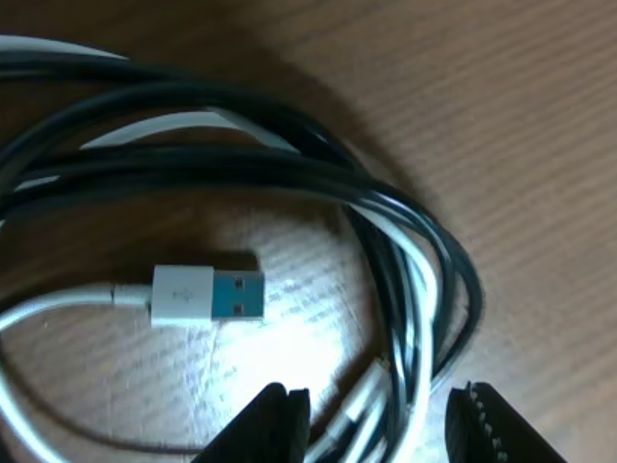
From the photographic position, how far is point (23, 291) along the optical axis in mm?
121

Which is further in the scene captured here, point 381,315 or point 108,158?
point 381,315

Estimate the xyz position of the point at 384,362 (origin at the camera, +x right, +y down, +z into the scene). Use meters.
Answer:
(0.023, 0.038, 0.142)

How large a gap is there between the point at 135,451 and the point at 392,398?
0.070 meters

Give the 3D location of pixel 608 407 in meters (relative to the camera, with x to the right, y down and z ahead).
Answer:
(0.112, 0.066, 0.167)

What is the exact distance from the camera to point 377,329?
0.141 meters

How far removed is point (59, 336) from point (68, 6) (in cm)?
7.4

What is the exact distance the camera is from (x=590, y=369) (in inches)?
6.34

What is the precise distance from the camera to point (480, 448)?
76 mm

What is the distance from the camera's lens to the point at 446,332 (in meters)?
0.139

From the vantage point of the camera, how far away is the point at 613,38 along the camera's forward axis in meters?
0.132

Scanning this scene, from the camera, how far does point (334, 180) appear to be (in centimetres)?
11.2

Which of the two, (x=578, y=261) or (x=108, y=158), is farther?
(x=578, y=261)

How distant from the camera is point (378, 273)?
0.129 metres

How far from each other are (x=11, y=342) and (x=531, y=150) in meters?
0.143

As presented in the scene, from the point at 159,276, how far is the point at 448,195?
78 mm

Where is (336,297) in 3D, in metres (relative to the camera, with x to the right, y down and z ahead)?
(0.008, 0.018, 0.136)

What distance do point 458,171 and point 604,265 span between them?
6.5cm

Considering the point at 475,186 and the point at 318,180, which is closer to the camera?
the point at 318,180

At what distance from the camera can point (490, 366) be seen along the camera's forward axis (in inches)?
5.99

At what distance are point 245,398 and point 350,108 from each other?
83 mm
